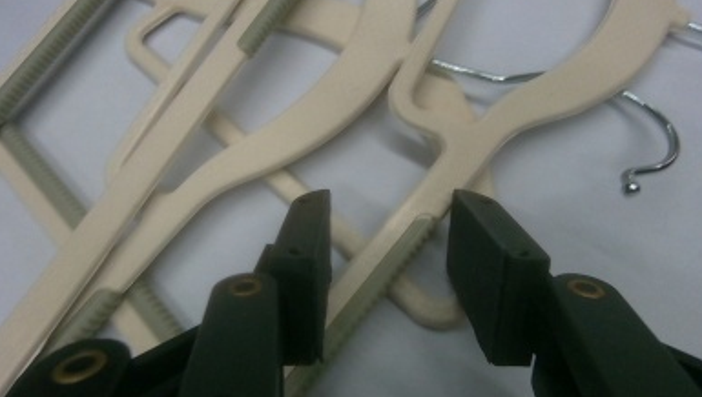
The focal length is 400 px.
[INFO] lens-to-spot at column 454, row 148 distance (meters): 0.104
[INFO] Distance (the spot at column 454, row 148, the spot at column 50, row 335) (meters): 0.108
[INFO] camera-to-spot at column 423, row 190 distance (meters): 0.098
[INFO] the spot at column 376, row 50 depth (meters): 0.134
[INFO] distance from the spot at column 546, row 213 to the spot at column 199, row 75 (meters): 0.118
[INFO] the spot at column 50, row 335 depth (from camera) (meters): 0.093
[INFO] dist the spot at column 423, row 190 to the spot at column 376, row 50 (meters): 0.061
